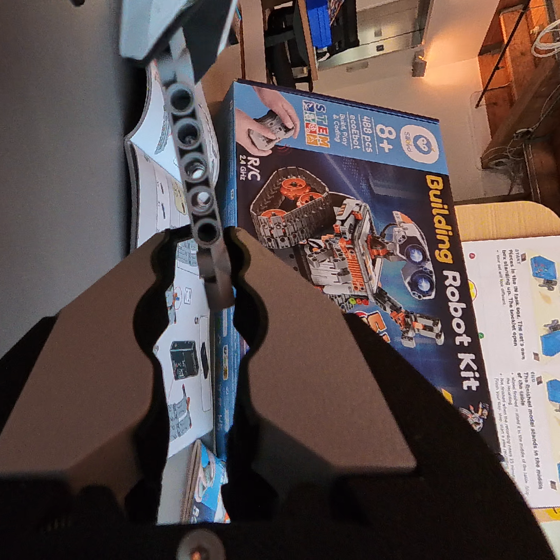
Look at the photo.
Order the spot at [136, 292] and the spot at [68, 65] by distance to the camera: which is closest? The spot at [136, 292]
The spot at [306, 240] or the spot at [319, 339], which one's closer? The spot at [319, 339]
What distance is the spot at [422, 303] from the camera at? 0.378 meters
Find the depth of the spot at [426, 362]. 0.363 meters
